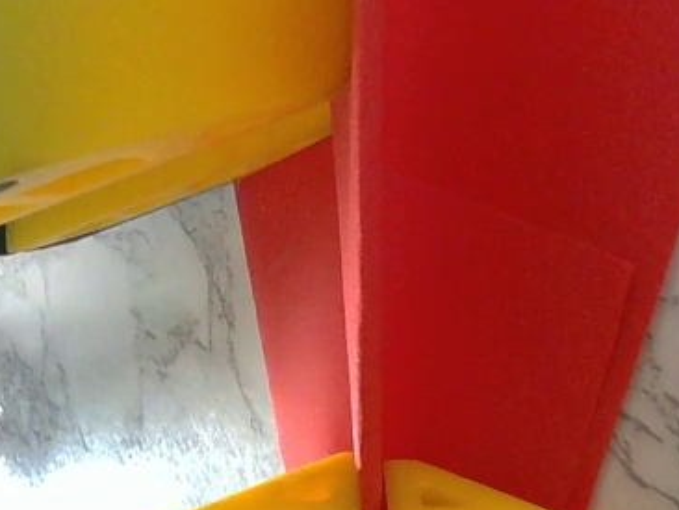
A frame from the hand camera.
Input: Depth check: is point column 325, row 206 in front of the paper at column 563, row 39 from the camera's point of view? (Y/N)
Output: N
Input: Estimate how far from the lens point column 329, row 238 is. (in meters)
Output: 0.113
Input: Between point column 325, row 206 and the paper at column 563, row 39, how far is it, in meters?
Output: 0.045
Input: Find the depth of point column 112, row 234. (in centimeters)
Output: 17.5
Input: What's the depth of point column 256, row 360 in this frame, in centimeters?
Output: 13.1
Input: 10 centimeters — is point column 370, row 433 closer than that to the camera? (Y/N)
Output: Y
